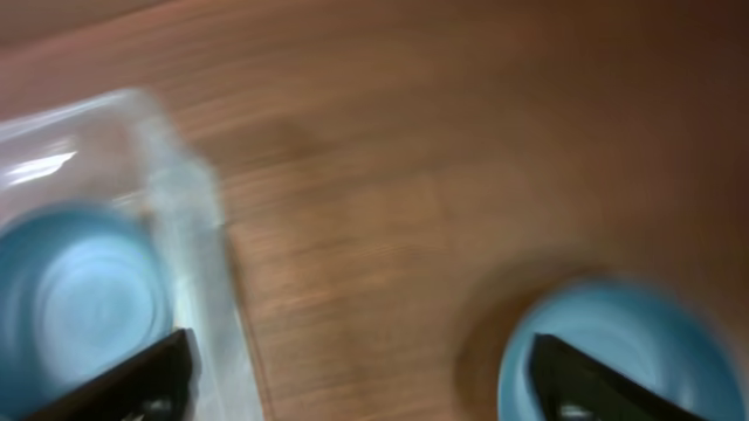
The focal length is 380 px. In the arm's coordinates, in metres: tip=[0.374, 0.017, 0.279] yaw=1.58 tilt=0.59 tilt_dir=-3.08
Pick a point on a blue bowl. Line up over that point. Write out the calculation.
Blue bowl: pixel (627, 326)
Going straight down, the gripper lands at: (382, 291)
Error right in the picture ≈ 0.239 m
Error up in the picture ≈ -0.033 m
Picture right, in the arm's axes = (cos(yaw), sin(yaw)) = (cos(1.58), sin(1.58)) = (-0.009, 1.000)
Picture up, in the arm's axes = (-sin(yaw), cos(yaw)) = (-1.000, -0.009)
Move = error right · picture right + error up · picture up = 0.239 · (-0.009, 1.000) + (-0.033) · (-1.000, -0.009) = (0.031, 0.239) m
Goal = tip + move = (0.374, 0.017) + (0.031, 0.239) = (0.405, 0.256) m
Length of the move = √(0.031² + 0.239²) = 0.241 m
Lined up already (within 0.02 m)? 0.241 ≥ 0.02, so no
